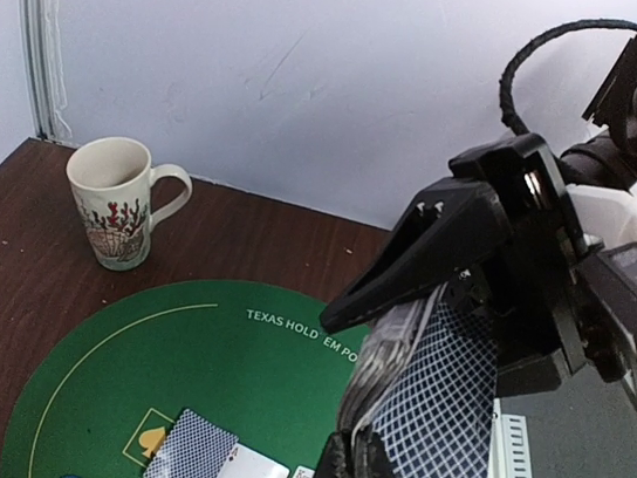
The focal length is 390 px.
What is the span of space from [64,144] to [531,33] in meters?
0.793

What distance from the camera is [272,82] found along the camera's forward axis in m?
0.531

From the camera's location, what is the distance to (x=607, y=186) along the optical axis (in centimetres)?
13.2

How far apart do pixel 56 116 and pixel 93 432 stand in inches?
22.32

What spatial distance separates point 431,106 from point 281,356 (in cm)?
38.6

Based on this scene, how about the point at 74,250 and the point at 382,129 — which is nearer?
the point at 74,250

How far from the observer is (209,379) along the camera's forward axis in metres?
0.383

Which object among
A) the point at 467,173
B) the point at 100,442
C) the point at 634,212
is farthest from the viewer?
the point at 100,442

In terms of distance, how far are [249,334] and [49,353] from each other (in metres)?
0.230

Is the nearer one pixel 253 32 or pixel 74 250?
pixel 74 250

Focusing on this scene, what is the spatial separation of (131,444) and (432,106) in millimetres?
549

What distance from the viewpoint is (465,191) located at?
12.7 cm

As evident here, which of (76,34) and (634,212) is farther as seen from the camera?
(76,34)

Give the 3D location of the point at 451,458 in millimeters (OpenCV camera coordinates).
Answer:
(36, 61, 93)

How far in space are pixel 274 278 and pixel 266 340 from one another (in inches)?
3.58

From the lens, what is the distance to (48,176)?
1.696 feet

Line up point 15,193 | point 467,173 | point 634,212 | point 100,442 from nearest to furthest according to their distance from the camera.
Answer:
point 634,212 → point 467,173 → point 100,442 → point 15,193

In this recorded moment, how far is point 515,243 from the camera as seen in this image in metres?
0.125

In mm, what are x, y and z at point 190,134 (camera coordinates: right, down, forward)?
(-211, -170, 607)

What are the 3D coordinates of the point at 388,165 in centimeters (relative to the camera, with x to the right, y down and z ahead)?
(10.7, -11.3, 59.5)

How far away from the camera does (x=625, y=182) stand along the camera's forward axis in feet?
0.424

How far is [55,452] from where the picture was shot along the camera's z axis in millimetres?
282

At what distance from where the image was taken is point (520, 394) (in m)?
0.135
